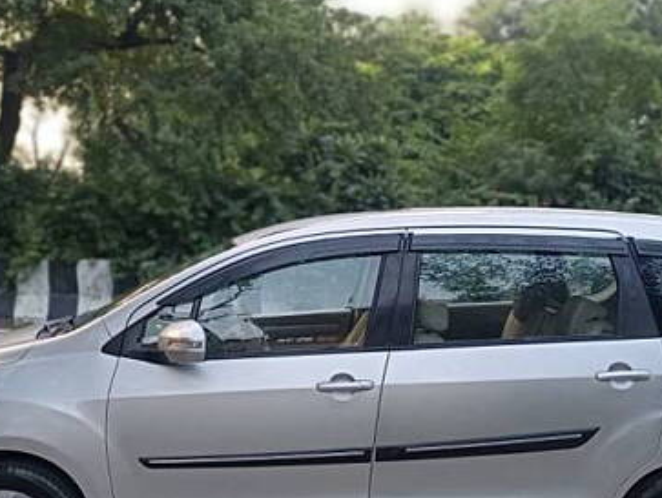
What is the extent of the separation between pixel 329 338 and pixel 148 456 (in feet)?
2.84

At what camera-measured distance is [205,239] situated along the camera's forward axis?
1067 centimetres

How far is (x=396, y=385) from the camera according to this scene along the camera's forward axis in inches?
157

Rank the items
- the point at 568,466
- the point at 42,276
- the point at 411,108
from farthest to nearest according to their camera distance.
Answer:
1. the point at 411,108
2. the point at 42,276
3. the point at 568,466

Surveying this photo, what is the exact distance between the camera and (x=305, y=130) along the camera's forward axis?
10562 millimetres

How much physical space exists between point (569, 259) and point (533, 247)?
162mm

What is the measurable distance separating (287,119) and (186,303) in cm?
630

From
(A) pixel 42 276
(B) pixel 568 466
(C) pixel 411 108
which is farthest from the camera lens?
(C) pixel 411 108

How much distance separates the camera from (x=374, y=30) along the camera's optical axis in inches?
437

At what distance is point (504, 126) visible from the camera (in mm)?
11894

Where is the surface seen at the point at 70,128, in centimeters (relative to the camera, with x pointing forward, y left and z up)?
(1079, 277, 128)

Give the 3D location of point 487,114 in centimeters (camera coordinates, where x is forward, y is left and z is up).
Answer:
(1231, -192, 165)

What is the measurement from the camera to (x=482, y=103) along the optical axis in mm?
12780

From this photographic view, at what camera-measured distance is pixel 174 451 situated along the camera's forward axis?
157 inches

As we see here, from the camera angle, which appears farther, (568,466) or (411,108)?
(411,108)

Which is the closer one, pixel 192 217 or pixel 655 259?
pixel 655 259

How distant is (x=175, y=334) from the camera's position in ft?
13.0

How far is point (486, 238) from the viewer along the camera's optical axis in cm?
427

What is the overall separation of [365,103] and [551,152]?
2.41 meters

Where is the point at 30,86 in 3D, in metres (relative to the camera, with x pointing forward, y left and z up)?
(10.34, 3.06, 1.65)

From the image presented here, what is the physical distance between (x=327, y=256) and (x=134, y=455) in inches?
44.4

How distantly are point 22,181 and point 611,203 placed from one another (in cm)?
653
